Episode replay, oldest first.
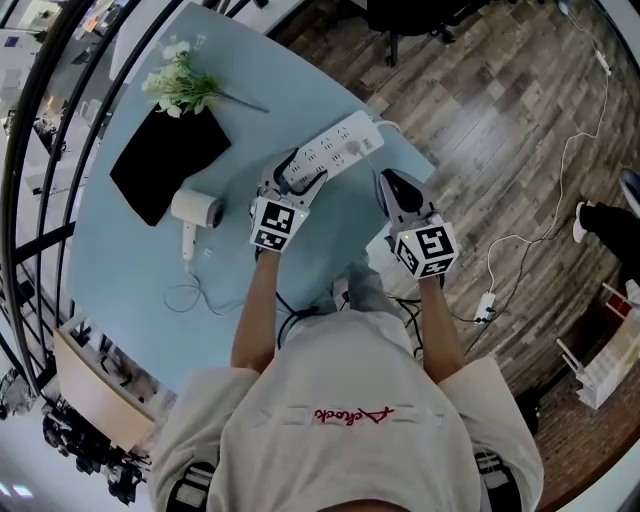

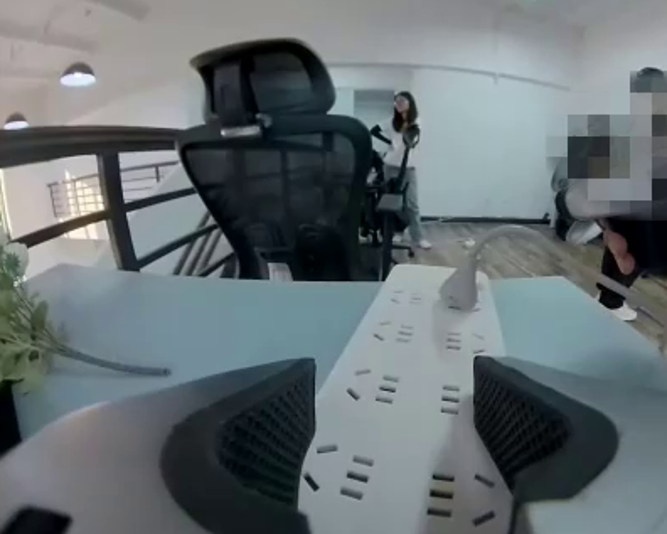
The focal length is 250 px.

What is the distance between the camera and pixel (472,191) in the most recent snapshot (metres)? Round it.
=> 3.1
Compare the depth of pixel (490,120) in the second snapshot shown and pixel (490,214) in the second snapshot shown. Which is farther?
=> pixel (490,214) in the second snapshot shown
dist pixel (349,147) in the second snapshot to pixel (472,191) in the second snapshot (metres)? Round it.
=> 3.4
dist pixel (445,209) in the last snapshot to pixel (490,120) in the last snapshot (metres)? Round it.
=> 1.5
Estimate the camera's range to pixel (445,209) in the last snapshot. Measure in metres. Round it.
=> 3.3
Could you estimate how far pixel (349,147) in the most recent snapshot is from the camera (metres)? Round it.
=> 0.5
